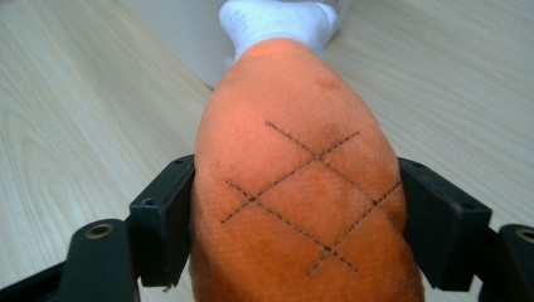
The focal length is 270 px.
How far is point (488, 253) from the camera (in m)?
0.062
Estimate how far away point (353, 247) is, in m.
0.068
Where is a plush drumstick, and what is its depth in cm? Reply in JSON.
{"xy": [299, 212], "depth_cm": 6.8}
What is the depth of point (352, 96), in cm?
8.5
